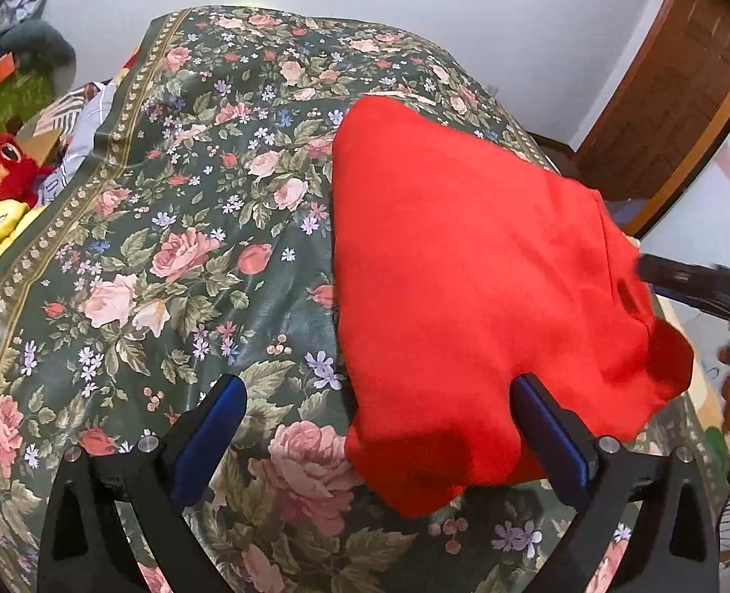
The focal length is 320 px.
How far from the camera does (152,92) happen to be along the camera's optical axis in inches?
11.51

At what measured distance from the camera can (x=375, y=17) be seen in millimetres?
947

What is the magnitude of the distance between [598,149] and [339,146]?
2214 mm

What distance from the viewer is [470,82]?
493 mm

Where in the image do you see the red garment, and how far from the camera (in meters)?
[469,276], 0.121 meters

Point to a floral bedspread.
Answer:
[181,265]

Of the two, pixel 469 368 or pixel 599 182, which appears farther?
pixel 599 182

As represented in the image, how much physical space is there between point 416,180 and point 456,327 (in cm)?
7.8

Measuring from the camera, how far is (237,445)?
0.446 feet

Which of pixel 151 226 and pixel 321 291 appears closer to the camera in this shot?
pixel 321 291

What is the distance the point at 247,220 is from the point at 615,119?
2.250 metres

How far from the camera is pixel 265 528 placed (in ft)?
0.357

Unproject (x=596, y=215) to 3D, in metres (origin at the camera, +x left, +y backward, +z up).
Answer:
(-0.177, -0.188, 0.062)

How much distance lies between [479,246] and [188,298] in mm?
187

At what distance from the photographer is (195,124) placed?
34.6 cm

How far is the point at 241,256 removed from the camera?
225 millimetres

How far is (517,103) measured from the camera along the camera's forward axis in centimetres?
143.4

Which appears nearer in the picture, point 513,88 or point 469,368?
point 469,368

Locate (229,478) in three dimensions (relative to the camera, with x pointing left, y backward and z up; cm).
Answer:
(6.7, -12.5, -8.9)
